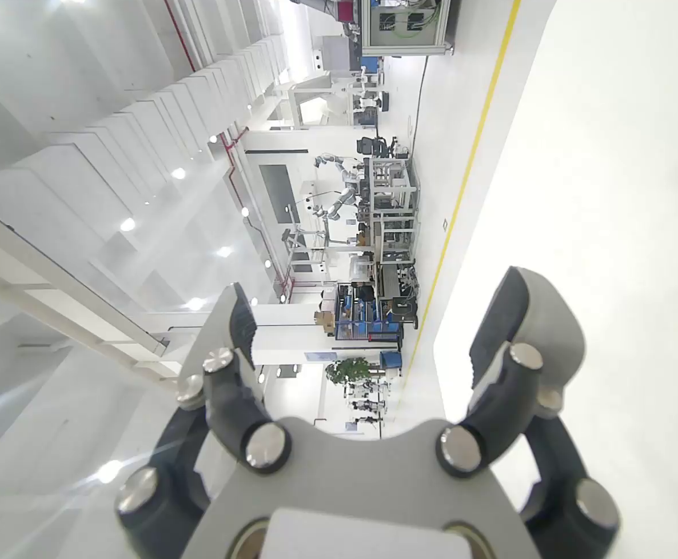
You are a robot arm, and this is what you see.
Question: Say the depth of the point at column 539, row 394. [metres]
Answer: about 0.07 meters

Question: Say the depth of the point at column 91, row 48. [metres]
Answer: about 3.59 meters

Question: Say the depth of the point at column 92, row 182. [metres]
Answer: about 3.17 meters

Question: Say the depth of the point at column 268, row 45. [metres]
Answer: about 5.57 meters

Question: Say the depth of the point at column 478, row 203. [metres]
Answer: about 1.90 meters

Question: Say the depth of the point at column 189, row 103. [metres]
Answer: about 4.17 meters

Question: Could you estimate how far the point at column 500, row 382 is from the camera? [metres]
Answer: about 0.07 meters

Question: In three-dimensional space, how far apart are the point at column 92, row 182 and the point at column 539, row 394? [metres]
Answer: about 4.35 meters

